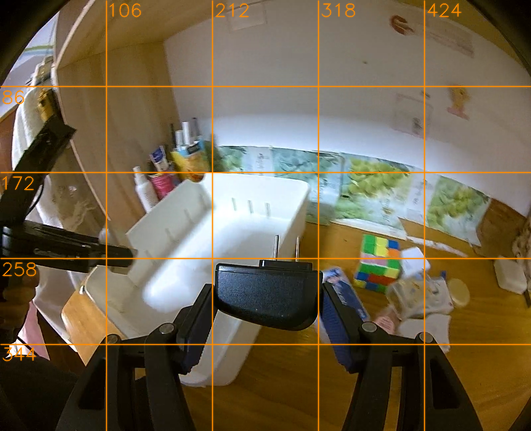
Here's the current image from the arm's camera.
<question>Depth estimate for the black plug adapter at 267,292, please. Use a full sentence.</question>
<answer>The distance between the camera and the black plug adapter at 267,292 comes out to 10.1 cm.</answer>
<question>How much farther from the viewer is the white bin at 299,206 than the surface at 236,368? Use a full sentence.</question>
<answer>The additional distance from the camera to the white bin at 299,206, beyond the surface at 236,368, is 8.4 cm.</answer>
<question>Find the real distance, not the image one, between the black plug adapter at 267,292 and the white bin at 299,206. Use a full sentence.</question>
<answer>The straight-line distance between the black plug adapter at 267,292 and the white bin at 299,206 is 18.2 cm.</answer>
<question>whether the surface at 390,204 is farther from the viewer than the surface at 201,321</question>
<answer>yes</answer>
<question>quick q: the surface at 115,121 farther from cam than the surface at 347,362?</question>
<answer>yes</answer>
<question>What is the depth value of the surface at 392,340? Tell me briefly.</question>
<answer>The surface at 392,340 is at a depth of 6.8 cm.</answer>
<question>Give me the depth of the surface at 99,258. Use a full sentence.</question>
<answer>As far as I can tell, the surface at 99,258 is 12.6 cm from the camera.</answer>
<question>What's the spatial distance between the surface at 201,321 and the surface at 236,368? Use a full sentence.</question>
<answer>Between the surface at 201,321 and the surface at 236,368, the distance is 14.2 cm.</answer>
